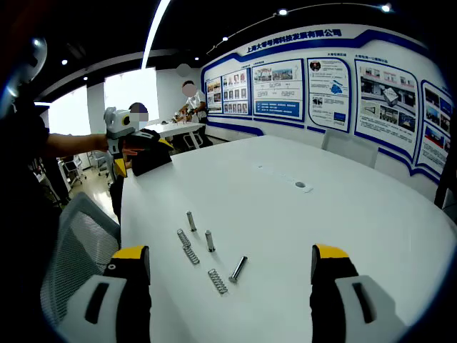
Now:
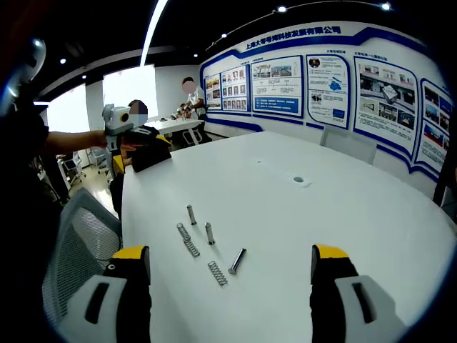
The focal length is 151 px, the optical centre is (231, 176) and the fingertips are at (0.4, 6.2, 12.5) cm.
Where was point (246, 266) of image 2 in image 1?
[247, 274]
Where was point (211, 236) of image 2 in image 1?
[211, 244]
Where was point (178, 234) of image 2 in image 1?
[178, 241]
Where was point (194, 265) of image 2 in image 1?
[194, 272]
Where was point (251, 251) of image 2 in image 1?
[251, 259]
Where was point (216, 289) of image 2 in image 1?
[217, 296]
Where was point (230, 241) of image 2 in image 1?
[231, 248]
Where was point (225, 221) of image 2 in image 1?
[225, 226]
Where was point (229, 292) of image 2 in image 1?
[230, 300]
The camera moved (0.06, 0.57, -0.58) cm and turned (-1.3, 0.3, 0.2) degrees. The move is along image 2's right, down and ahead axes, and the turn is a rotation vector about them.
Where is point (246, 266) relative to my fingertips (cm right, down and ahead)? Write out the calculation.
In image 1: (247, 274)
Lens distortion: too large to triangulate
Depth by eye: about 25.0 cm
Right of the camera: about 2.9 cm
Down from the camera: about 17.0 cm
From the fingertips = (right, down, depth) - fingertips = (2.9, 17.0, 25.0) - (0.4, 6.2, 12.5) = (2.5, 10.8, 12.5) cm
Is that point where the fingertips would close? no
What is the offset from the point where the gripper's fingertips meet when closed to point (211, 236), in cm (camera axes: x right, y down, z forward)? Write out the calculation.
In image 1: (211, 244)
Lens distortion: small
Without the rotation = (211, 244) rotated by (1.3, -0.3, -0.2) degrees = (211, 240)
Disparity in y = 240 - 236 = 4 px, too small to triangulate
Depth by eye: about 29.1 cm
Right of the camera: about -4.2 cm
Down from the camera: about 12.4 cm
From the fingertips = (right, down, depth) - fingertips = (-4.2, 12.4, 29.1) - (0.4, 6.2, 12.5) = (-4.6, 6.2, 16.6) cm
Is that point where the fingertips would close? no
